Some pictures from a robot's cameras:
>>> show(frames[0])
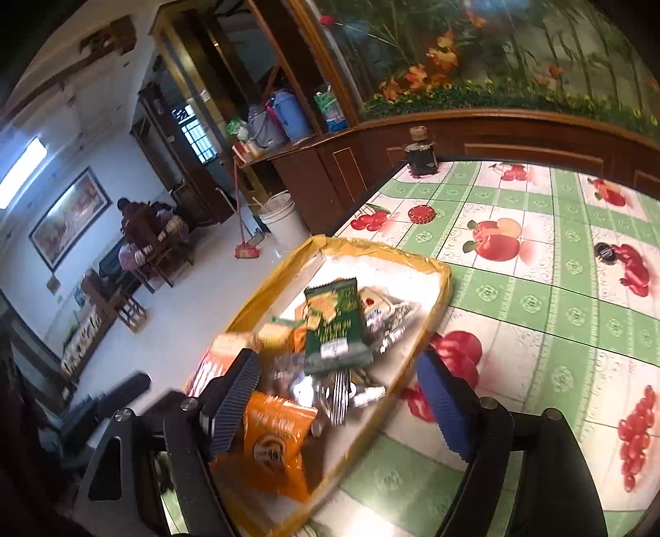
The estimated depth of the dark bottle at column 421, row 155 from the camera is 42 cm.
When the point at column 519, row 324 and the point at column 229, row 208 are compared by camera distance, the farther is the point at column 229, row 208.
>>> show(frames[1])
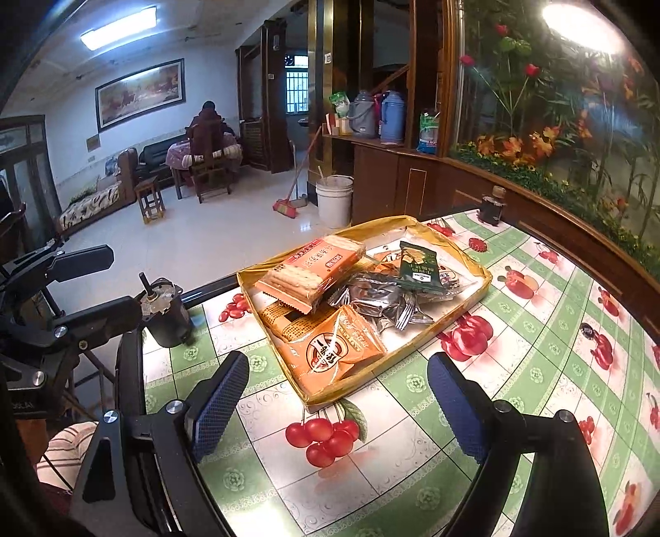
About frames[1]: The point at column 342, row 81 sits 160 cm from the camera.
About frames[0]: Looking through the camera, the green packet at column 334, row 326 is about 20 cm away.
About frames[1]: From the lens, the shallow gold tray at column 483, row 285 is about 29 cm away.
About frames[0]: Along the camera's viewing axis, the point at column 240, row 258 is 231 cm out.
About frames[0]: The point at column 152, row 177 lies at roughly 343 cm from the camera.
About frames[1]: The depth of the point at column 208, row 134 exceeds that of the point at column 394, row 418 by 208 cm.
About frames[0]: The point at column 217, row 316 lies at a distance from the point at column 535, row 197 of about 199 cm.
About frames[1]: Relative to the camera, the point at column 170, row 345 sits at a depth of 26 cm.
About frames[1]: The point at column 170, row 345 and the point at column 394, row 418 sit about 26 cm from each other.
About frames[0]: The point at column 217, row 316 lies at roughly 180 cm from the camera.
